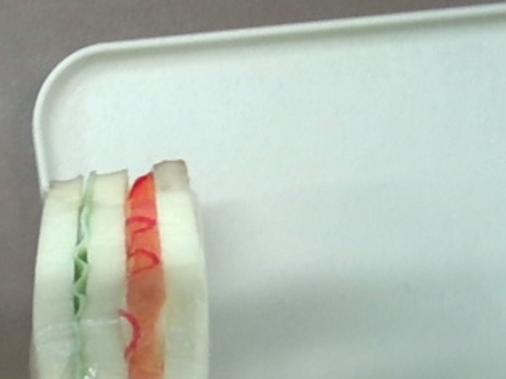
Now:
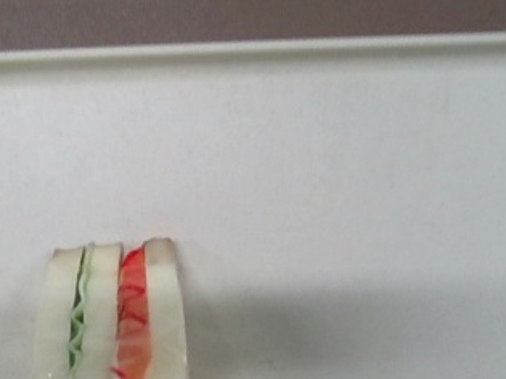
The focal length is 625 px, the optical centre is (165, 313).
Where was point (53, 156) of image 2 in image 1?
[223, 121]
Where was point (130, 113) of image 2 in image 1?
[285, 81]
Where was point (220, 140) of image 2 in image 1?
[359, 99]
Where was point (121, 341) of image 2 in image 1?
moved
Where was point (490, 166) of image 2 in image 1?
out of view
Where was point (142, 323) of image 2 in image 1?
moved
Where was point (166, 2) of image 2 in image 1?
out of view
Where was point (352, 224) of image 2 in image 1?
[468, 163]
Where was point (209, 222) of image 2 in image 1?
[351, 169]
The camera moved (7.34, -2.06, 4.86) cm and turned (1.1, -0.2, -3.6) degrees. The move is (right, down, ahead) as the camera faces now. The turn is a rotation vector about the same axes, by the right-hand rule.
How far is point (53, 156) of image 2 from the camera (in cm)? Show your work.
In image 1: (223, 121)
Lens distortion: small
Corrected for the turn = (223, 121) rotated by (-1.1, 0.2, 3.6) degrees = (236, 138)
Disparity in x = 236 - 53 = 183 px
Pixels from centre = 236 - 165 = 71 px
Depth = (focal length · move right - pixels from centre · move ahead) / disparity = (625 · 7.34 - 71 · 4.86) / 183 = (4587.5 - 345.06) / 183 = 4242.44 / 183 = 23.2 cm
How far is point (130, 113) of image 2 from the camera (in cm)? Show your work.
In image 1: (285, 81)
Lens distortion: small
Corrected for the turn = (285, 81) rotated by (-1.1, 0.2, 3.6) degrees = (300, 102)
Disparity in x = 300 - 130 = 170 px
Pixels from centre = 300 - 165 = 135 px
Depth = (focal length · move right - pixels from centre · move ahead) / disparity = (625 · 7.34 - 135 · 4.86) / 170 = (4587.5 - 656.1) / 170 = 3931.4 / 170 = 23.1 cm
